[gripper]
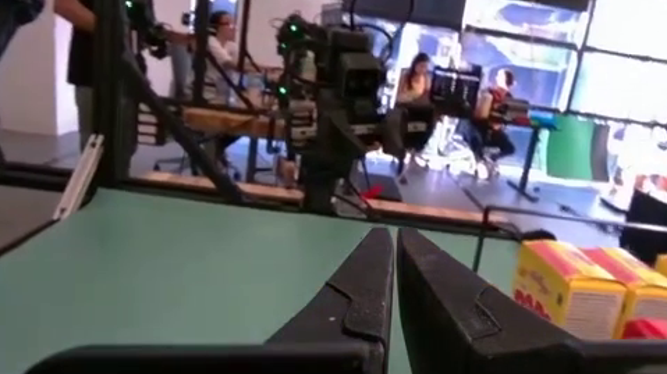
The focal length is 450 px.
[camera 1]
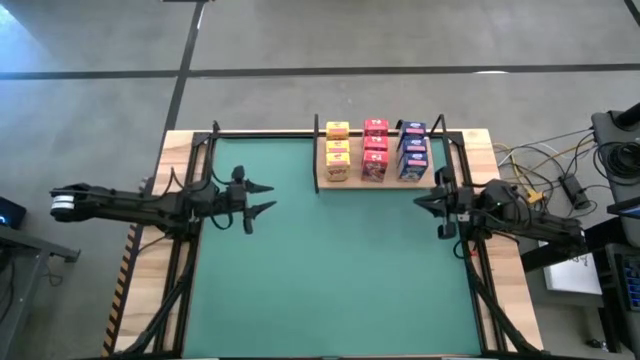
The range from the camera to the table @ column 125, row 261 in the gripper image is 58 centimetres.
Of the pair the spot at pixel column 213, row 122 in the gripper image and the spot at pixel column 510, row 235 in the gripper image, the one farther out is the spot at pixel column 213, row 122 in the gripper image.
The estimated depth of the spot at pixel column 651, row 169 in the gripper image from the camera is 400 centimetres.
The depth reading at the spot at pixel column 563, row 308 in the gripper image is 29 centimetres.
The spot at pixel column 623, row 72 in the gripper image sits 429 centimetres from the camera.
